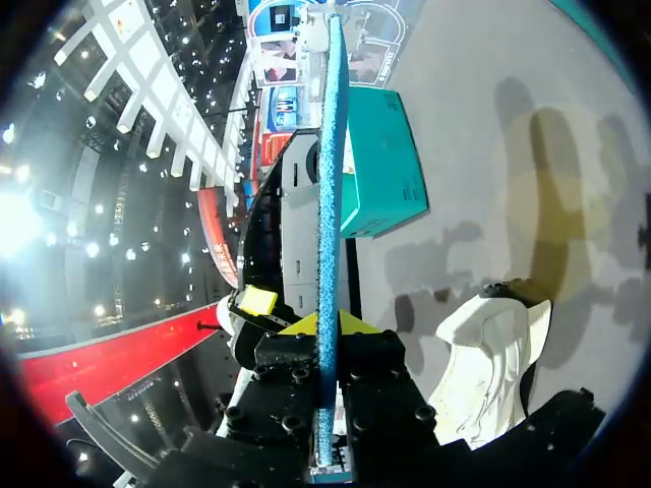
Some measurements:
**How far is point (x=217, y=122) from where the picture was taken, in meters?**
Its depth is about 6.058 meters.

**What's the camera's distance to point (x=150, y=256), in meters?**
The camera is 4.147 meters from point (x=150, y=256).

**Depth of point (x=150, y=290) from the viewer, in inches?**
I'd say 157.8 inches.

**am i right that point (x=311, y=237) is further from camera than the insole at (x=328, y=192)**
Yes

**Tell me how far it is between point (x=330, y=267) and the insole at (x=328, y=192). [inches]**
Estimated: 1.0 inches.

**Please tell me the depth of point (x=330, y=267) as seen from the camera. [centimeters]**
It's about 7.2 centimeters away.

